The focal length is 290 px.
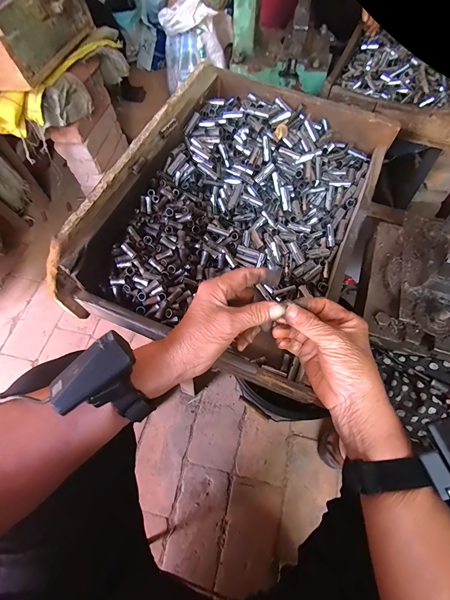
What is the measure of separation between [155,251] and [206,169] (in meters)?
0.163

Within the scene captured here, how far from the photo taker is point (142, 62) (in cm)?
149.9

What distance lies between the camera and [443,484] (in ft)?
0.702

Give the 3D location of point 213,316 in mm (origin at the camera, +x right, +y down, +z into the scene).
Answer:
(-10, 16, 271)

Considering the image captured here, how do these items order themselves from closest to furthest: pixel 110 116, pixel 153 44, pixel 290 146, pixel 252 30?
pixel 290 146, pixel 252 30, pixel 110 116, pixel 153 44

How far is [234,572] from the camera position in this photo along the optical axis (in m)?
0.603

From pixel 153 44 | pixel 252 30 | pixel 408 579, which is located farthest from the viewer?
pixel 153 44

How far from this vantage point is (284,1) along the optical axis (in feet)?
2.448

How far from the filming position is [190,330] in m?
0.273

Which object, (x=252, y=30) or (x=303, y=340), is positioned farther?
(x=252, y=30)

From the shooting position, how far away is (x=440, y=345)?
0.368 m

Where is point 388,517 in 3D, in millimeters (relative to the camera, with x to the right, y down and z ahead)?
(129, 171, 225)

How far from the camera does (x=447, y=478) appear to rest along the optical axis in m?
0.214

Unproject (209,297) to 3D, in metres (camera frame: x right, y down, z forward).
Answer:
(-0.015, -0.002, 0.283)

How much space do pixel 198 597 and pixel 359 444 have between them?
0.290 m

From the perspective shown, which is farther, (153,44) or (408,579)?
(153,44)

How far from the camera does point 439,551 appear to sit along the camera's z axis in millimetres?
205

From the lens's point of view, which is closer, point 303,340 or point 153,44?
point 303,340

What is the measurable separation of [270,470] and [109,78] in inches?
49.73

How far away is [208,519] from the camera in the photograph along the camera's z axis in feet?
2.116

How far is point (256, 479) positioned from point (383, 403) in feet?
1.767

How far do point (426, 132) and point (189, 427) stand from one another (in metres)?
0.821

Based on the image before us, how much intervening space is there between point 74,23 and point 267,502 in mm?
1286
